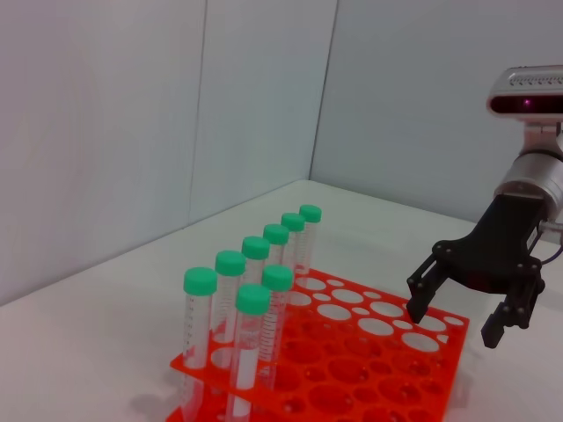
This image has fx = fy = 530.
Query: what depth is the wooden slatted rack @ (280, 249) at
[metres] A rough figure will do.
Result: can't see any wooden slatted rack
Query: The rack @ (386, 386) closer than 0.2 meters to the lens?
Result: no
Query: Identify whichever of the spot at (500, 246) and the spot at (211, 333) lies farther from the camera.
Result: the spot at (500, 246)
